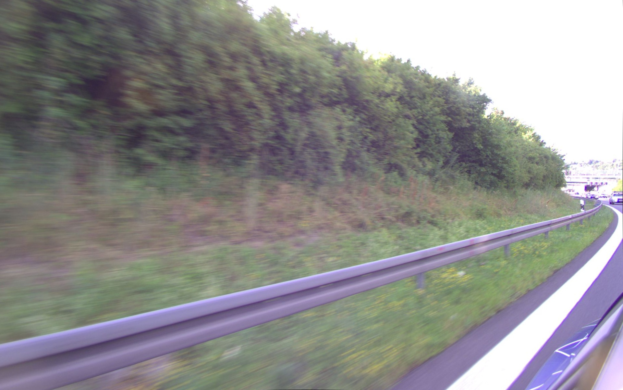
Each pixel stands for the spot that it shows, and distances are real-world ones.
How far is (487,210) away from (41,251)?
14.8m

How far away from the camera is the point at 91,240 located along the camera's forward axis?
187 inches

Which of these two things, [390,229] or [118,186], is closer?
[118,186]

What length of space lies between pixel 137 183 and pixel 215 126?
2.77 m

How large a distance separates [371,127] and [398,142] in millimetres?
1217

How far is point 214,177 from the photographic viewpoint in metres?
7.18

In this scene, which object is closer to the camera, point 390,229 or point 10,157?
point 10,157

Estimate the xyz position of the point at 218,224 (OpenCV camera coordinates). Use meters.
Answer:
(-1.67, 0.59, 6.04)

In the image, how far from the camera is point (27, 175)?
16.9ft

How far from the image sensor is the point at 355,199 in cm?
966

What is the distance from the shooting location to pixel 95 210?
5.10m

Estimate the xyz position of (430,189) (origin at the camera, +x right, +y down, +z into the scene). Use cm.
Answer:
(513, -5, 1339)

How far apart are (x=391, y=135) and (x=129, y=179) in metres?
10.2

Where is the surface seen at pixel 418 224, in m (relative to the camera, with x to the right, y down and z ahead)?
(3.53, 1.02, 10.25)

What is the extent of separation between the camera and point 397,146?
44.5 ft

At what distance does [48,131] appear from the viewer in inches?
232

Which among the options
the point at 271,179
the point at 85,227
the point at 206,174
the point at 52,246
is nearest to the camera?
the point at 52,246

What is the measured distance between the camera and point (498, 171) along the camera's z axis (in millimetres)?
18495

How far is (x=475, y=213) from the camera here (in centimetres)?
1351

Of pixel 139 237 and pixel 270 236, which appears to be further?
pixel 270 236

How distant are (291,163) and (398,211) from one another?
3.53 metres

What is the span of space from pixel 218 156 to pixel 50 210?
3769 mm

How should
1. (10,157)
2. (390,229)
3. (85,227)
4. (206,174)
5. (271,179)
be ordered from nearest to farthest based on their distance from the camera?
(85,227) → (10,157) → (206,174) → (271,179) → (390,229)
